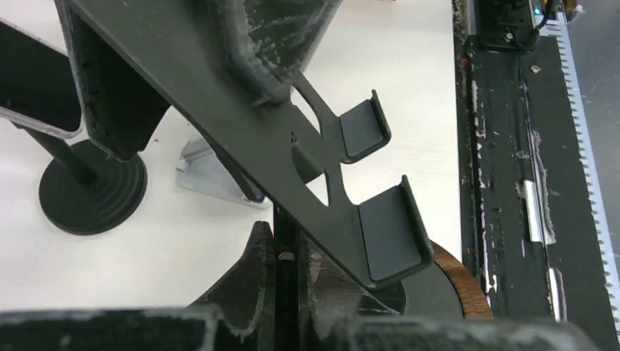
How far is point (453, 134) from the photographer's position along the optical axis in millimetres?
485

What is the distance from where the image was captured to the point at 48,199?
42.4cm

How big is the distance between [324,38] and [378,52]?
2.88 inches

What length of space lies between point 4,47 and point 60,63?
1.69 inches

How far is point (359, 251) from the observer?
93mm

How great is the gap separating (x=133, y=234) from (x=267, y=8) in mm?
402

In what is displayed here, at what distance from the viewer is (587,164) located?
466 millimetres

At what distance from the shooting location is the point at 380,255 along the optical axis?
94 mm

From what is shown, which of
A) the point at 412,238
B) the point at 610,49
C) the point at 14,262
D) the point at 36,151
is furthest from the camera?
the point at 610,49

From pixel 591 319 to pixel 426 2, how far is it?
0.433 meters

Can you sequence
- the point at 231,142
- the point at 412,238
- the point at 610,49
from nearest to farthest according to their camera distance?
1. the point at 231,142
2. the point at 412,238
3. the point at 610,49

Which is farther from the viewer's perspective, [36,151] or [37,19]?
[37,19]

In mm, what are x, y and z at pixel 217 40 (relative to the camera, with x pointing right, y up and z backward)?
(-16, 24, -73)

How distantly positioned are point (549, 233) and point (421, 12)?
33.1 centimetres

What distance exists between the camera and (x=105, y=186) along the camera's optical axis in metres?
0.430

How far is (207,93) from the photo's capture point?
66mm

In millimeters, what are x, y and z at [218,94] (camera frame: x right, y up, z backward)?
(-15, 14, -69)

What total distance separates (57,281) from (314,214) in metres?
0.415

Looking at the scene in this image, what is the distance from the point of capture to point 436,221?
17.15 inches

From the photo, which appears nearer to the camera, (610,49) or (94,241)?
(94,241)

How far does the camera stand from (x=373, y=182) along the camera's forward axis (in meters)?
0.454

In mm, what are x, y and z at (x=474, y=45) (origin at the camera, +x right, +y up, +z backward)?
(212, 167, -546)

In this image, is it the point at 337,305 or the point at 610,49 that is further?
the point at 610,49
